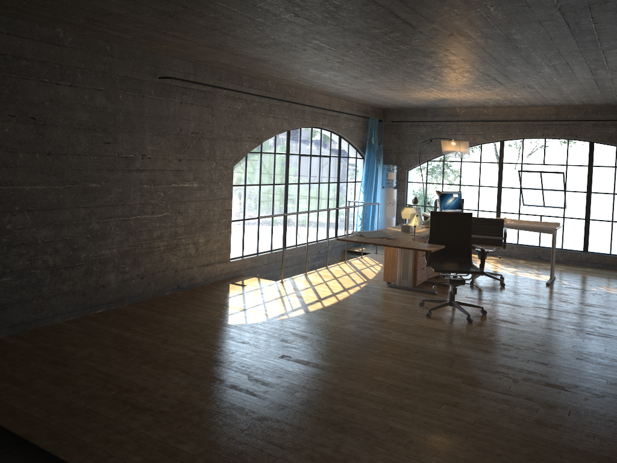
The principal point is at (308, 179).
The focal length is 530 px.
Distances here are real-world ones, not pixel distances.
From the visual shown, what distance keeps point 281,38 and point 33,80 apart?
6.73 ft

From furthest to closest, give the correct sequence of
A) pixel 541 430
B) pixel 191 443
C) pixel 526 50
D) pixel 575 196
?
pixel 575 196 > pixel 526 50 > pixel 541 430 > pixel 191 443

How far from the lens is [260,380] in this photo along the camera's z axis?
11.8 ft

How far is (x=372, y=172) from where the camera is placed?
9.39 m

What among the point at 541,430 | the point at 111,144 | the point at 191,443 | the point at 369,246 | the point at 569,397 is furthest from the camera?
the point at 369,246

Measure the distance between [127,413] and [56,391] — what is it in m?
0.58

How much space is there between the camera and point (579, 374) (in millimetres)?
3903

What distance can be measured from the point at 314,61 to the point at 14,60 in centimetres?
272

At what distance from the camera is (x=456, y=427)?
3.05 meters

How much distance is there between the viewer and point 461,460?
8.88 feet

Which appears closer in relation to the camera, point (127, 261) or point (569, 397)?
point (569, 397)

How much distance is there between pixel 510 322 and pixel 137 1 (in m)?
4.34

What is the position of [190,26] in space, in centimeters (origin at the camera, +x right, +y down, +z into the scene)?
(-94, -121, 423)

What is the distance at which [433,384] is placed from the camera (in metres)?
3.62

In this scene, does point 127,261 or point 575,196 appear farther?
point 575,196

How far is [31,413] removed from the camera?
3014 millimetres

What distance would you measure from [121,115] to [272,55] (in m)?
1.56

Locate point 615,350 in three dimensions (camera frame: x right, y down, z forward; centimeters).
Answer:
(258, 143, 447)

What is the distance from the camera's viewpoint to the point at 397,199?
10.0 m

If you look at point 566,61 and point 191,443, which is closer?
point 191,443

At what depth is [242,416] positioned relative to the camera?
3069 millimetres

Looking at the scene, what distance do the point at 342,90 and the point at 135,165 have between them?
11.2ft

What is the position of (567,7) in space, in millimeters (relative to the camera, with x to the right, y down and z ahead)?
(1627, -1083, 3344)
